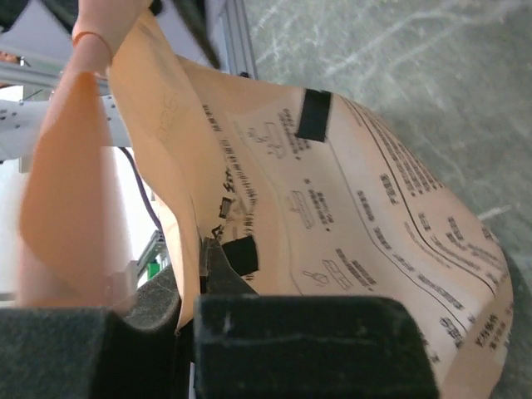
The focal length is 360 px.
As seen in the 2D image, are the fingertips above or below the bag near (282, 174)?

Below.

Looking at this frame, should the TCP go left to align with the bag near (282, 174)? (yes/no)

No.

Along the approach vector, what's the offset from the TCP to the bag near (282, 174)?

1.9 in.

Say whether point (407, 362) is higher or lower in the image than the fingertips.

Lower.

